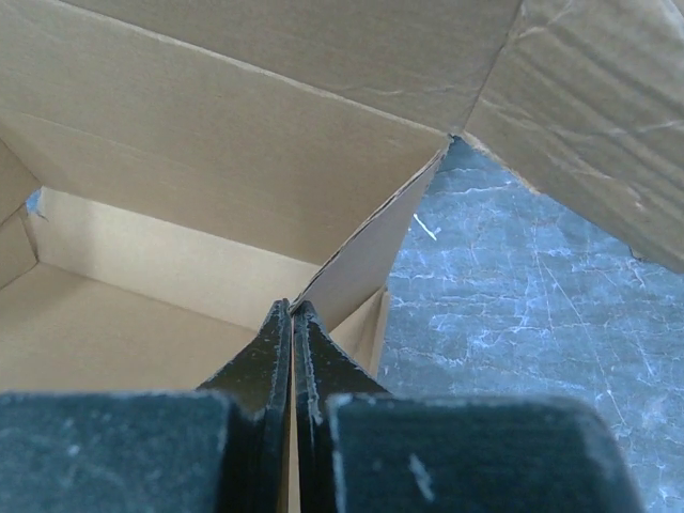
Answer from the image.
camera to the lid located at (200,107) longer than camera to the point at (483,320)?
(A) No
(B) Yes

A

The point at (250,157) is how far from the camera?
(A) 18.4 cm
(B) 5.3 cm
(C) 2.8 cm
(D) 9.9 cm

A

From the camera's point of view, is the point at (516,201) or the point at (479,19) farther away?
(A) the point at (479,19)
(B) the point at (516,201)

B

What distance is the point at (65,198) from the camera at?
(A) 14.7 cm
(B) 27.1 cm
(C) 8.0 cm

B

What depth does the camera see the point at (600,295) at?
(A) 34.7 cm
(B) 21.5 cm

A

